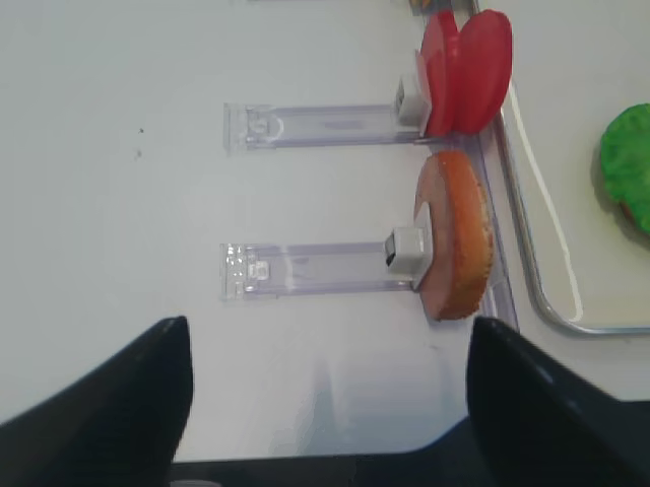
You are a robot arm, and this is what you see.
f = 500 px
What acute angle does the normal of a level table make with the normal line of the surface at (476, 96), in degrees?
66
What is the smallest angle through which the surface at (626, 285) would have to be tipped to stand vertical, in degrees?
88
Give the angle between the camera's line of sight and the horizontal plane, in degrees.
68
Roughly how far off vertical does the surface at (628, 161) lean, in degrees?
89
